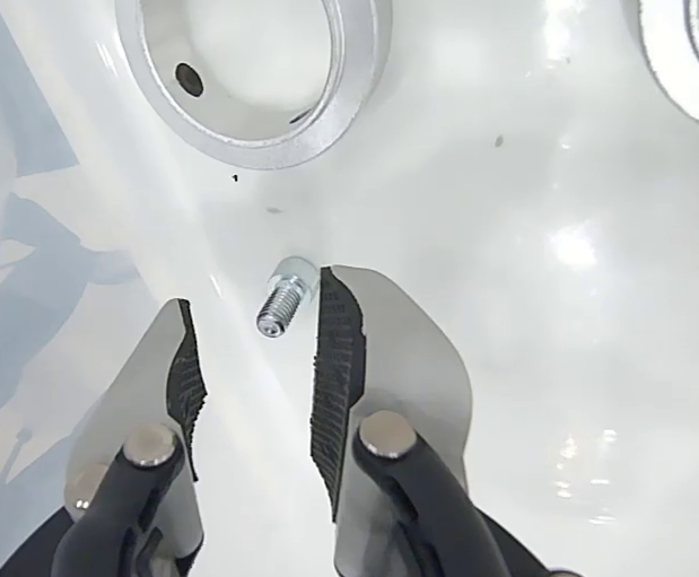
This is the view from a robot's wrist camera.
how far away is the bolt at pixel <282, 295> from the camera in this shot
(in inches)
5.4
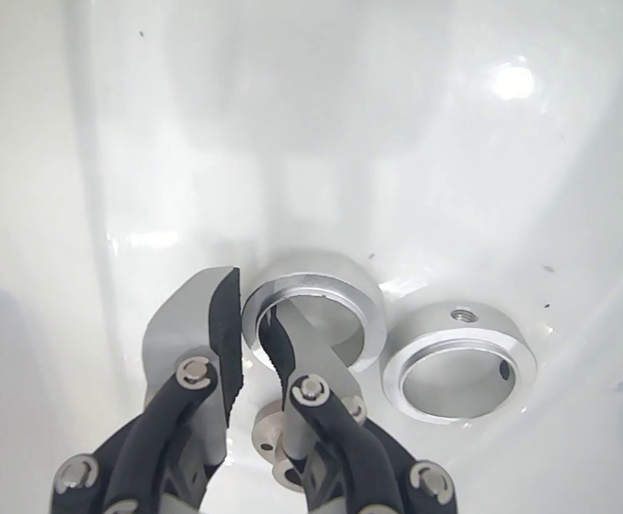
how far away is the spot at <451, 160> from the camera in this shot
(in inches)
4.1
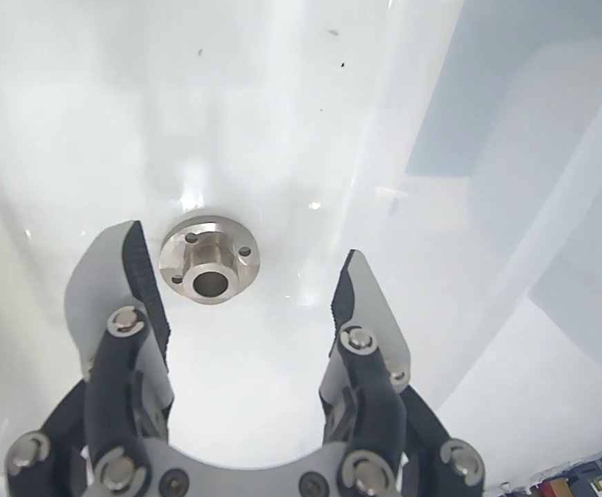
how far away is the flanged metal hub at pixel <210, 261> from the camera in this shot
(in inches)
6.2
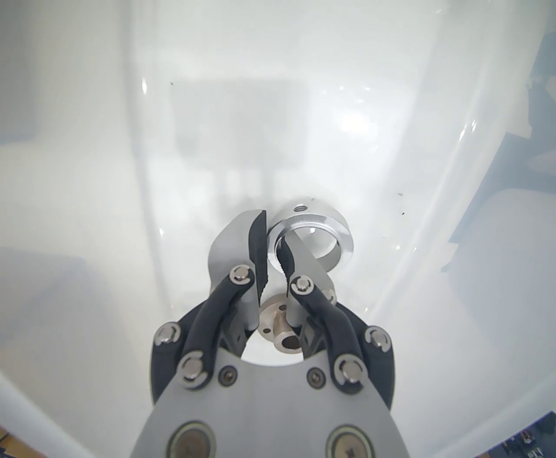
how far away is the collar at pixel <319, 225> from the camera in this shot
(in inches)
4.6
